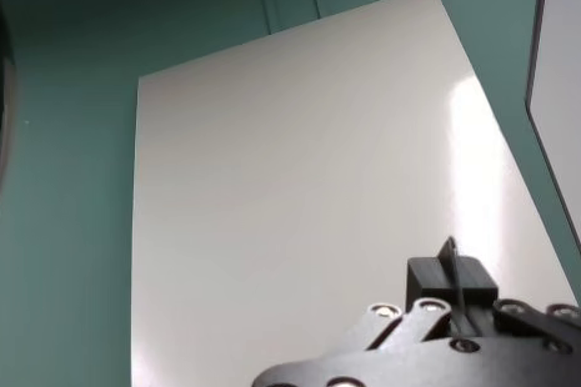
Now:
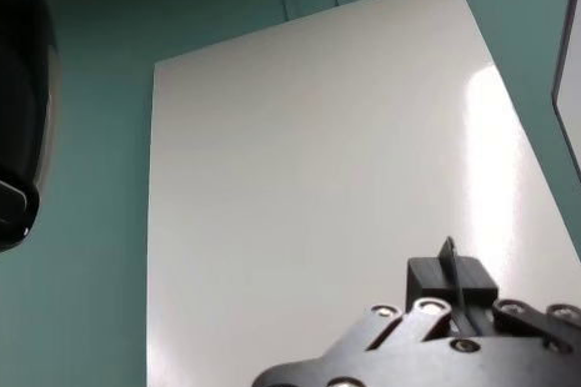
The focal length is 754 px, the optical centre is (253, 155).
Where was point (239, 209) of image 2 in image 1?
[223, 221]
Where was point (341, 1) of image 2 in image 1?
[323, 14]
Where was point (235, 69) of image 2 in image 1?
[218, 82]
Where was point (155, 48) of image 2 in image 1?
[139, 62]
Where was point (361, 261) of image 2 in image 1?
[345, 271]
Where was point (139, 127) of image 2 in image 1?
[123, 142]
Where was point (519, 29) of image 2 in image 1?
[498, 38]
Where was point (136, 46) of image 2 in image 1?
[120, 61]
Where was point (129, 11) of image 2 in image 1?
[113, 26]
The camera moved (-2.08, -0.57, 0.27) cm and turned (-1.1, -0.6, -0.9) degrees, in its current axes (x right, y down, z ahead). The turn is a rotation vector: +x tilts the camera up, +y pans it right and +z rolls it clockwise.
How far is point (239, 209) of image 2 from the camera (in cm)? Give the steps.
In image 1: (223, 221)
Lens distortion: small
With the camera's turn undone = (223, 221) rotated by (1.1, 0.6, 0.9) degrees = (230, 206)
Shift in x = 230 - 239 = -9 px, too small to triangulate
Depth ≈ 166.0 cm
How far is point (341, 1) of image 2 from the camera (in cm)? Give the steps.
In image 1: (323, 14)
Lens distortion: small
With the camera's turn undone = (323, 14) rotated by (1.1, 0.6, 0.9) degrees = (334, 0)
Shift in x = 334 - 341 = -7 px, too small to triangulate
Depth ≈ 203.9 cm
